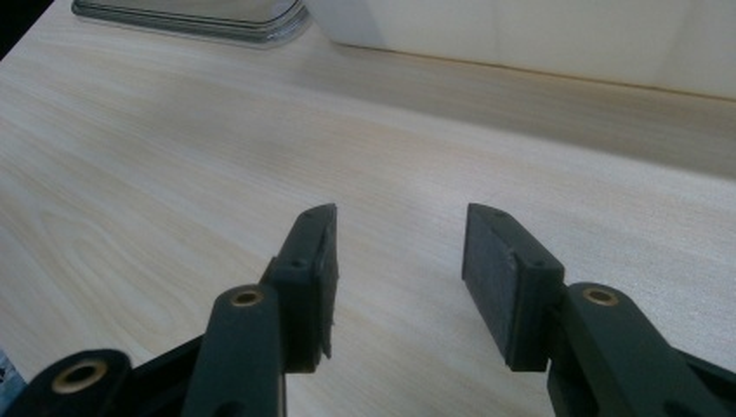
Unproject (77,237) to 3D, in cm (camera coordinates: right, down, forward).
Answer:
(-17.6, 1.8, 22.7)

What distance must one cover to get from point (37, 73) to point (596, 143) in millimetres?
436

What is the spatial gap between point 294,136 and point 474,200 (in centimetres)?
10.0

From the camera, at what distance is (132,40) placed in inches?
11.74

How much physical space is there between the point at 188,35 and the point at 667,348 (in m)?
0.315

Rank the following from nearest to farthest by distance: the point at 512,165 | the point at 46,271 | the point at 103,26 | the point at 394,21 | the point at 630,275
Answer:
1. the point at 630,275
2. the point at 512,165
3. the point at 394,21
4. the point at 46,271
5. the point at 103,26

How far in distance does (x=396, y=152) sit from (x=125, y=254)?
0.159 m

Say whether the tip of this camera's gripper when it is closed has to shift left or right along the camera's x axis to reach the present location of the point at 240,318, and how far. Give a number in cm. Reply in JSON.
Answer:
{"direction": "left", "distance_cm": 3.0}

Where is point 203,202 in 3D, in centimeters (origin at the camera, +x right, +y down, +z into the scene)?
(-8.7, -0.3, 20.1)

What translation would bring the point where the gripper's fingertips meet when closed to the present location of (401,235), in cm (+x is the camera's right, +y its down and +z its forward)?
(0.5, 0.5, 4.3)

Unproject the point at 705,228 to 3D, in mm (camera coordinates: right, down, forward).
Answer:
(109, 7, 120)

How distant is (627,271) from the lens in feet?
0.404

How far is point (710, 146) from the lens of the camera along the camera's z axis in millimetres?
129

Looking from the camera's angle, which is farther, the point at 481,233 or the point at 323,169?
the point at 323,169

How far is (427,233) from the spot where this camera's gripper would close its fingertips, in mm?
43

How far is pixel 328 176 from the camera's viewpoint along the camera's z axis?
18.0 cm

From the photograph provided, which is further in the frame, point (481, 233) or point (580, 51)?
point (580, 51)

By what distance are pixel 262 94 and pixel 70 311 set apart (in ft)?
0.524

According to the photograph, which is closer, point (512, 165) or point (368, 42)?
point (512, 165)

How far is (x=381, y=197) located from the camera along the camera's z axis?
6.52 inches

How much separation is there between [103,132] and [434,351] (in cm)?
26.5

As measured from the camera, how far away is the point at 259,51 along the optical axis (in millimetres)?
236

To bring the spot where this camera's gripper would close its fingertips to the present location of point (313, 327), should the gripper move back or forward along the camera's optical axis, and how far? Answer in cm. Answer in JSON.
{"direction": "back", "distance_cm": 3.8}

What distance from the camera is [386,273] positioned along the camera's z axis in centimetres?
15.1

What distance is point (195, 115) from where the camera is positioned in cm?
23.3

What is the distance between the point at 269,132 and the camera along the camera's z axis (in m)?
0.204

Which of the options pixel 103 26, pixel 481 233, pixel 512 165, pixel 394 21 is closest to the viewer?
pixel 481 233
